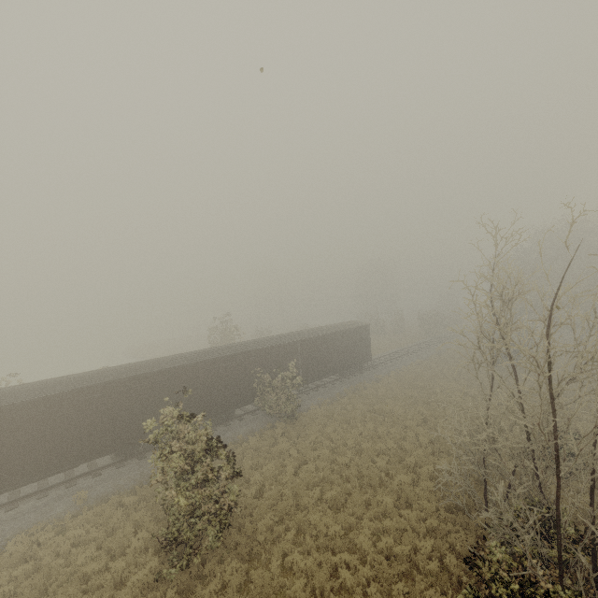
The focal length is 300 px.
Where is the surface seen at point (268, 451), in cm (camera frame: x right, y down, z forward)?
(-174, 875, 1712)

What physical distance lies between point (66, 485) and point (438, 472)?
18.0 m

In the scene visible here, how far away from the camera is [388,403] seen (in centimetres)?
2275

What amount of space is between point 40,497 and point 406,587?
51.7 feet

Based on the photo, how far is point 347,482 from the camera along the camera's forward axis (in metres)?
14.4

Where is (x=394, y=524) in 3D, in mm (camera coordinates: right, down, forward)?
(3583, 8443, 11188)

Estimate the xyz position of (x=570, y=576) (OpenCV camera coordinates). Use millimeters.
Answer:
(7362, 7539, 8109)

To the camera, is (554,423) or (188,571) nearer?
(554,423)

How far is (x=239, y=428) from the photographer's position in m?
19.6

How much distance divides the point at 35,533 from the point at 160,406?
6.40m

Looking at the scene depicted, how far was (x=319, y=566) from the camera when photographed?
9.72 meters

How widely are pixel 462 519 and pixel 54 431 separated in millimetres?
17603

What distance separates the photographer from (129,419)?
15547 millimetres

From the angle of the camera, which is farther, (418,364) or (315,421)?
(418,364)

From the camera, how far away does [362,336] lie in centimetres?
2841

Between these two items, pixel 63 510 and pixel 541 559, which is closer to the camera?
pixel 541 559

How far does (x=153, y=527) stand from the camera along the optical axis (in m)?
11.7

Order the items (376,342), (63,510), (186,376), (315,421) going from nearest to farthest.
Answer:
(63,510) → (186,376) → (315,421) → (376,342)

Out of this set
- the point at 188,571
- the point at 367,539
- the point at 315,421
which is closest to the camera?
the point at 188,571

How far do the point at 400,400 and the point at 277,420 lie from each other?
968 centimetres
